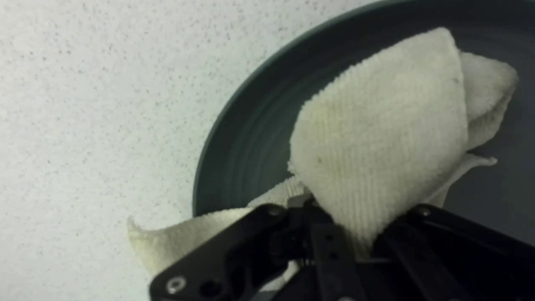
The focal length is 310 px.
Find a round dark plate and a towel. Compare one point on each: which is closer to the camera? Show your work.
Round dark plate: pixel (491, 25), depth ~ 14.0 cm
Towel: pixel (391, 126), depth ~ 11.6 cm
Comparison: 11.6 < 14.0
Answer: towel
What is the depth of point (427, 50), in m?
0.117
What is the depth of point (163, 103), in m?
0.205
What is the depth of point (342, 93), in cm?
12.2
